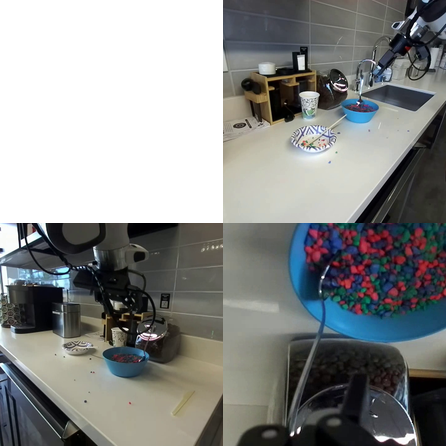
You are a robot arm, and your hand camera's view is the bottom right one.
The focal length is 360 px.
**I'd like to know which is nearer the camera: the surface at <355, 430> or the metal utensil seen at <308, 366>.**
surface at <355, 430>

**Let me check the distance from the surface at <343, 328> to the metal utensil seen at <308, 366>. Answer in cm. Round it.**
6

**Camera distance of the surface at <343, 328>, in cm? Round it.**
34

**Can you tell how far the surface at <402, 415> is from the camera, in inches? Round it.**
13

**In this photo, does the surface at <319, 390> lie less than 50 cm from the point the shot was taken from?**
Yes

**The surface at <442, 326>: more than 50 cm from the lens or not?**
No

